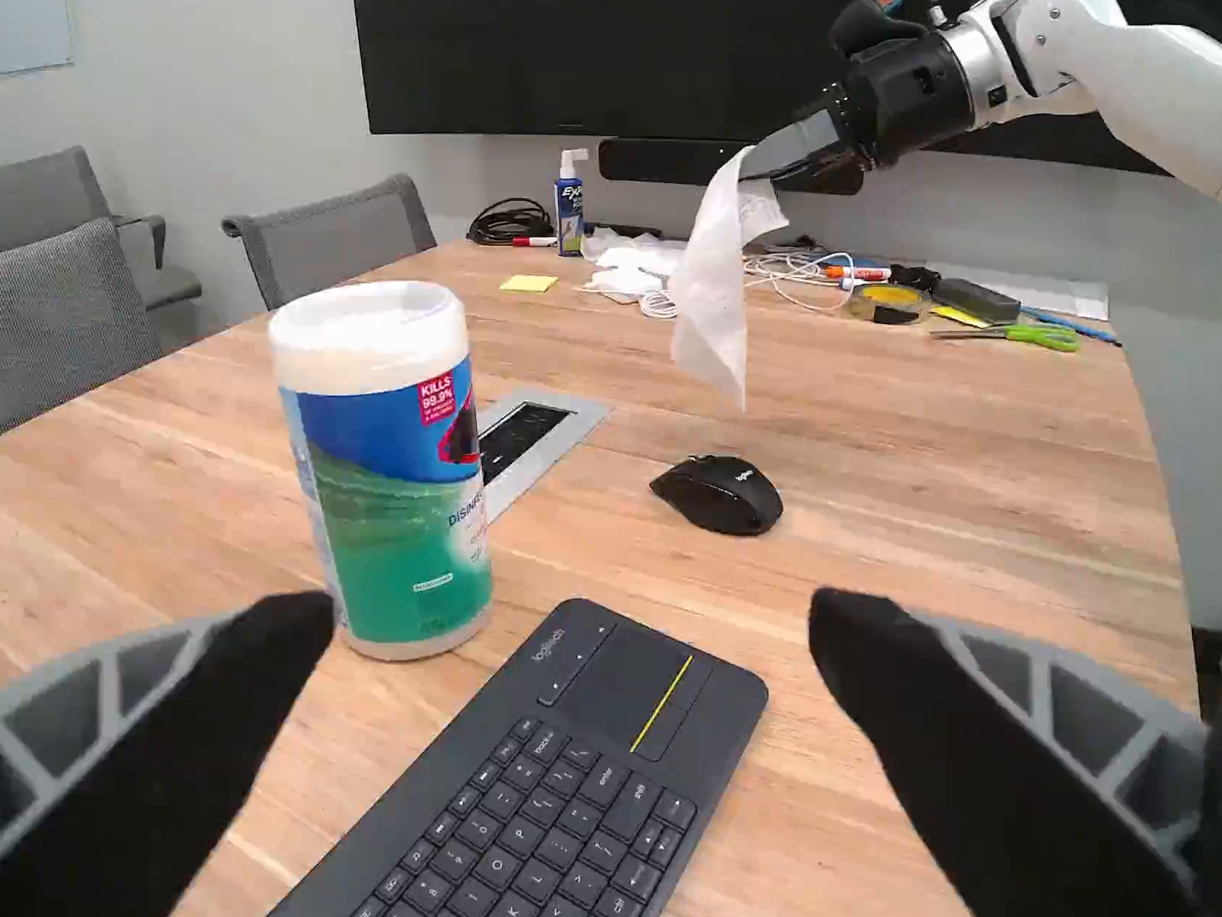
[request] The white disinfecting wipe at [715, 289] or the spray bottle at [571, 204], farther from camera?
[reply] the spray bottle
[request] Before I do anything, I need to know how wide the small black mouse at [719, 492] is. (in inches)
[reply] 3.3 inches
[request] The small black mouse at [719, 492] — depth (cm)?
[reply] 53.6 centimeters
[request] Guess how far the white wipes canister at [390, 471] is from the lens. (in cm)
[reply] 37.3 centimeters
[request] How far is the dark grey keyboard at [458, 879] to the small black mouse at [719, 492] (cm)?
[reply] 32.5 centimeters
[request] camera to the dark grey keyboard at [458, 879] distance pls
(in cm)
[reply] 29.2 centimeters
